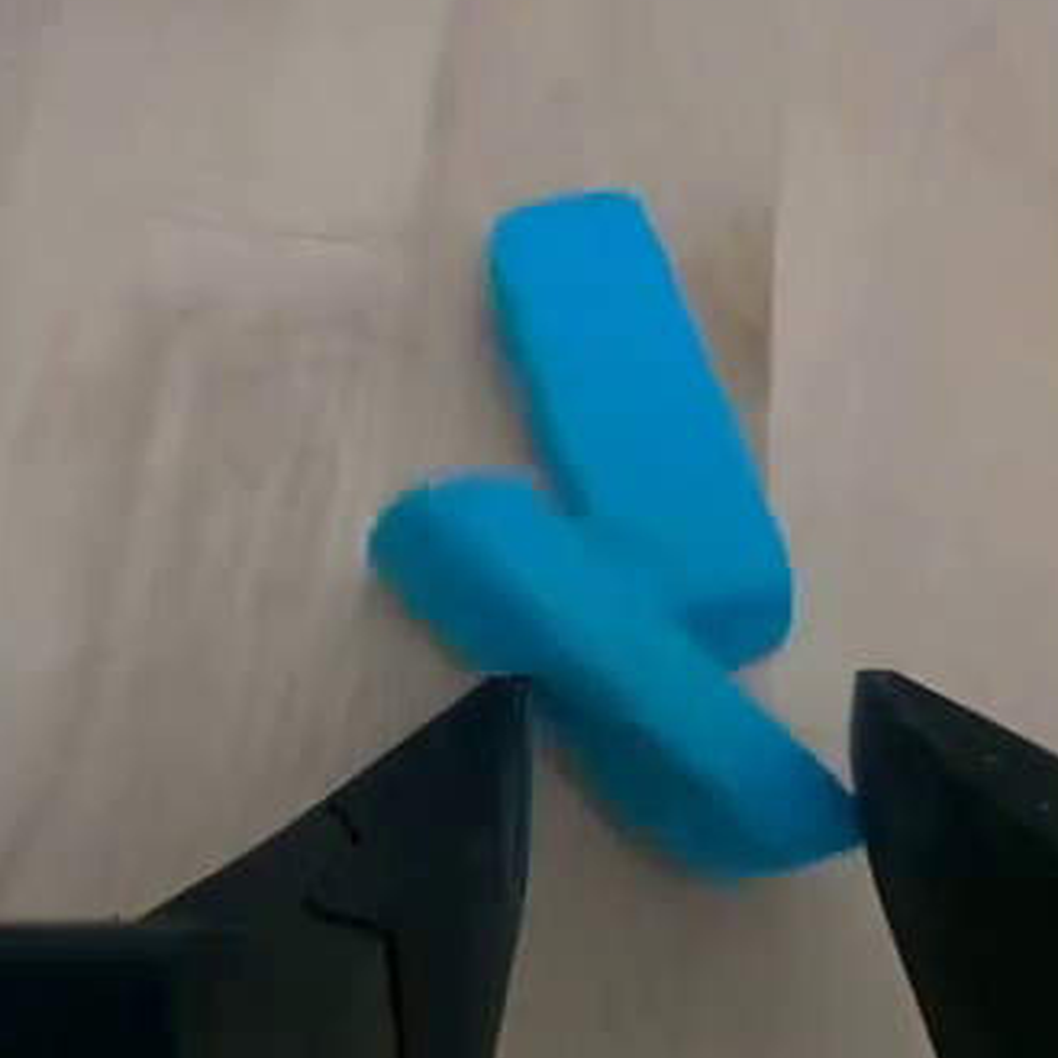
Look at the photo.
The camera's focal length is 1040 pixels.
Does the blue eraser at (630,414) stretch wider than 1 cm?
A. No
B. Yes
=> B.
